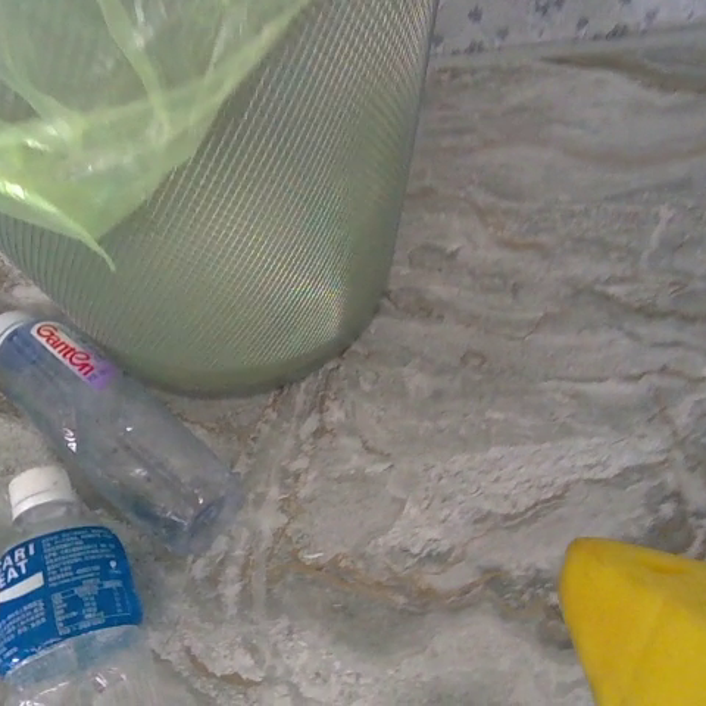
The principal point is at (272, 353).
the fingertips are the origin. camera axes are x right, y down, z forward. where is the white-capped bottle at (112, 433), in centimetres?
(-8.2, 0.5, 19.6)
